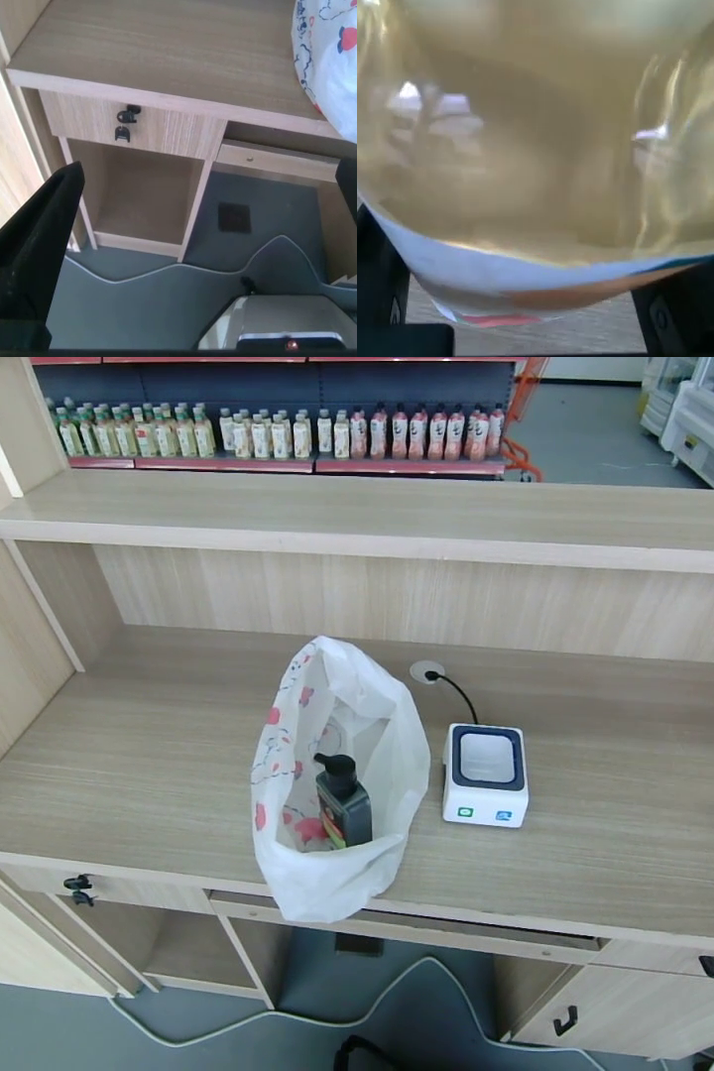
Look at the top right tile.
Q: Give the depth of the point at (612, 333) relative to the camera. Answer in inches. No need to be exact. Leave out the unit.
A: 9
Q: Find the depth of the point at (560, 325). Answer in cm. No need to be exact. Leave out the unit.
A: 22
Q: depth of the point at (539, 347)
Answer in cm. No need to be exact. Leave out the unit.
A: 21
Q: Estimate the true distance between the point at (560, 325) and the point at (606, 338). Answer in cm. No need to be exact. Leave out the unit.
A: 3
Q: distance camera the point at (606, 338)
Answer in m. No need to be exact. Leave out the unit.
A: 0.22
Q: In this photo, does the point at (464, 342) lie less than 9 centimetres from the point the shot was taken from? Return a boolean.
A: False
